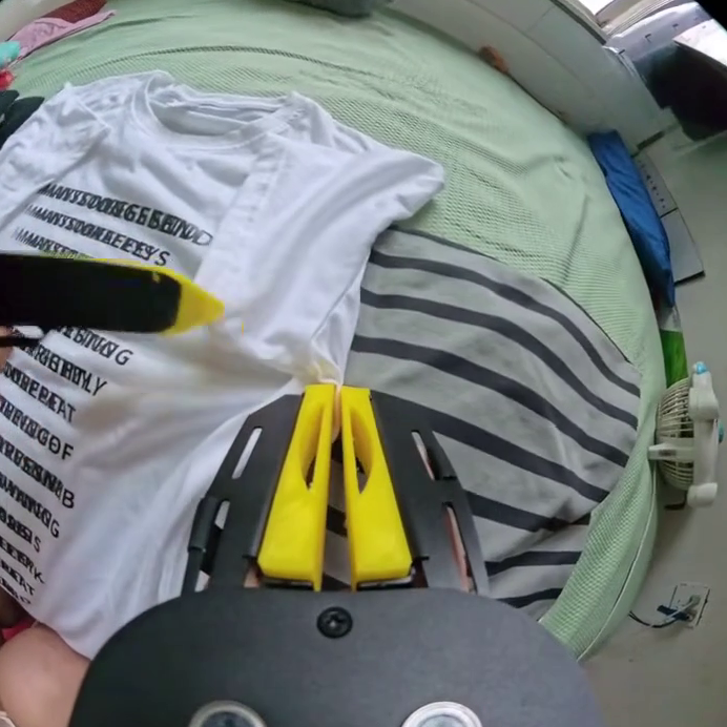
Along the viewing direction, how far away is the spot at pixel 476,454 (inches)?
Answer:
6.4
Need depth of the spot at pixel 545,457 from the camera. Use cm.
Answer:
17.4
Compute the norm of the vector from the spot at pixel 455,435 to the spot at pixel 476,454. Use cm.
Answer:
1.8
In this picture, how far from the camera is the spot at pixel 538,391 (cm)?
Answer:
18.1
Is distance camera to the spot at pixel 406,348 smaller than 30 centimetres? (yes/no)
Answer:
yes
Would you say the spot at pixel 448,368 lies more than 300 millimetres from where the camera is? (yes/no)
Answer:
no
